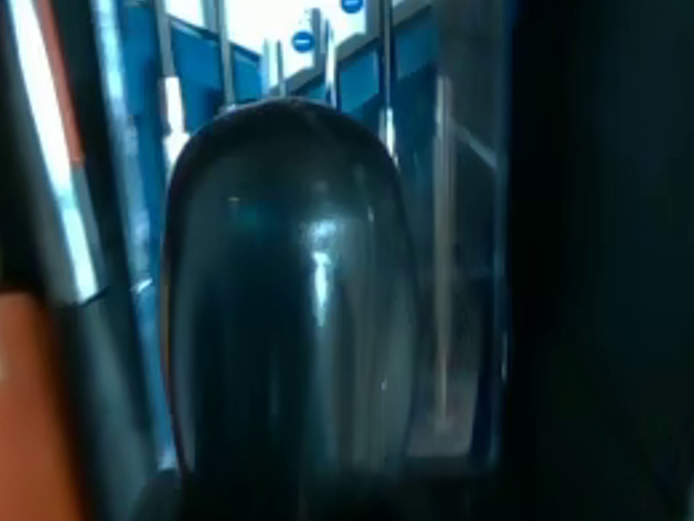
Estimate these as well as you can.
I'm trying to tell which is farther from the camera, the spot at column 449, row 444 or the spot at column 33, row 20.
spot at column 449, row 444
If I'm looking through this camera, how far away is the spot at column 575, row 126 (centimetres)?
16.0
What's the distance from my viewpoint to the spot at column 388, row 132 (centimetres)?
16.0
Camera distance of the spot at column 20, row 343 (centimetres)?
16.5
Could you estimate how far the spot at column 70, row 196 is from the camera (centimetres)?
15.1
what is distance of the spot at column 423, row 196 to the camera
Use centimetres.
16.6
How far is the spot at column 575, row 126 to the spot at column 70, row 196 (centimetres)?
9.2
